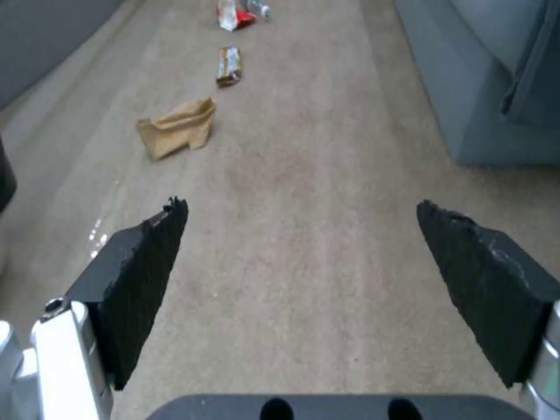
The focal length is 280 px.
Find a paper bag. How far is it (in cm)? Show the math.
Pixel: (176, 126)
Endpoints: (142, 141), (213, 119)
Apparent size = √((213 − 142)² + (141 − 119)²) = 74 px
Real size ≈ 16.8 cm
Distance from the camera = focal length × real size / apparent size = 280 × 16.8 / 74 = 63.6 cm
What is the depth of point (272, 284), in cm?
47.5
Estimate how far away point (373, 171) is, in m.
0.589
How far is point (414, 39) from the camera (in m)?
0.787
